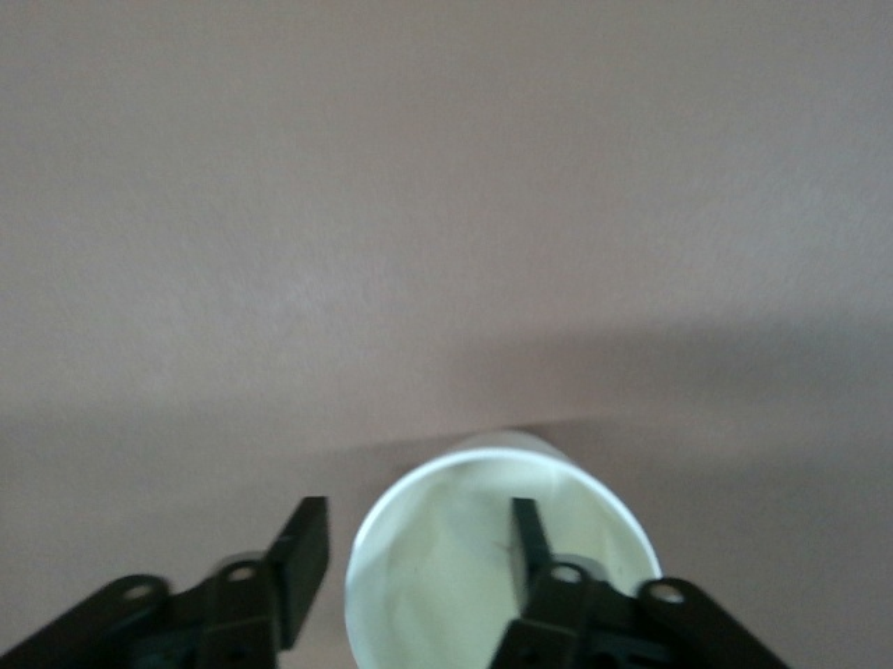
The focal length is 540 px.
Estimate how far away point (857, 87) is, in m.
0.200
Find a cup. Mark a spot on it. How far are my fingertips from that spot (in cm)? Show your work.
Where the fingertips would meet: pixel (416, 544), depth ≈ 16.4 cm
Cup: pixel (429, 591), depth ≈ 17.2 cm
Ahead = object depth - fingertip depth = 17.2 - 16.4 = 0.8 cm
Right of the fingertips ≈ 0.3 cm
Down from the fingertips ≈ 1.8 cm
Total distance = sqrt(ahead^2 + right^2 + down^2) = sqrt(0.8^2 + 0.3^2 + 1.8^2) = 2.0 cm
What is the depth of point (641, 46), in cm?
20.6
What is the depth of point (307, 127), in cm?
21.6
